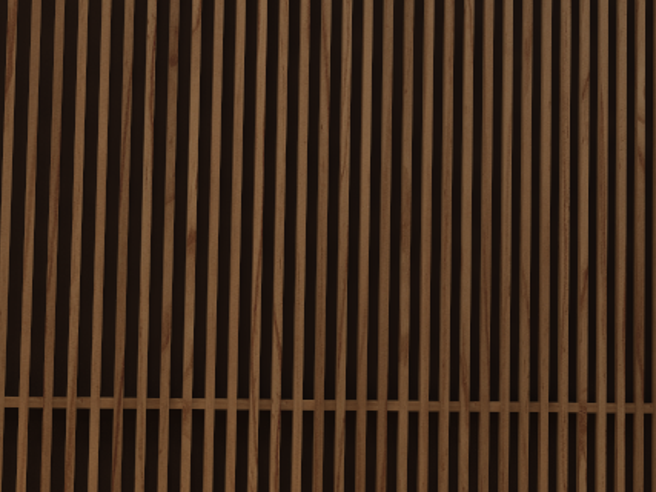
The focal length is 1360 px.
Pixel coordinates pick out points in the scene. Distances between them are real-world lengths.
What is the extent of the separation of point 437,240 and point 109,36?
1392 mm

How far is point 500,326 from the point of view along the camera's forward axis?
511 cm

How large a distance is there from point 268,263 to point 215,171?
38 cm

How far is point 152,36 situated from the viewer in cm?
492

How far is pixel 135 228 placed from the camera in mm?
4894

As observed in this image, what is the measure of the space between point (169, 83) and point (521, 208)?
4.55 ft

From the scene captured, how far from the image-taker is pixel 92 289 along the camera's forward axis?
15.9 ft

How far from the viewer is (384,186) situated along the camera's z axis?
5.04m

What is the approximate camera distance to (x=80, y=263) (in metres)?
4.85

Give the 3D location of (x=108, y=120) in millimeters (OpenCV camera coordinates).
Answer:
(-772, -440, 4912)

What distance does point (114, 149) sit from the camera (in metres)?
4.91

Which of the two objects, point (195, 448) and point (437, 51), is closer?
point (195, 448)

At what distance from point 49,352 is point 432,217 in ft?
4.84

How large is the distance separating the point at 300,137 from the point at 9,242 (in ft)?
3.55

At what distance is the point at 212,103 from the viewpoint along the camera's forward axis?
4941 millimetres

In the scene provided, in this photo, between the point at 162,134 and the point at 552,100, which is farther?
the point at 552,100

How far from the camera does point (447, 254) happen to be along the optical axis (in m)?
5.07

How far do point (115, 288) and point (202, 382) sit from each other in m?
0.45

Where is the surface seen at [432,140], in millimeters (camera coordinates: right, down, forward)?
(396, -397, 5154)

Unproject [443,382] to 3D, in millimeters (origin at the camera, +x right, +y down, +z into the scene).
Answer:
(427, 504, 5016)

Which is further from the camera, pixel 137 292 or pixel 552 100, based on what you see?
pixel 552 100
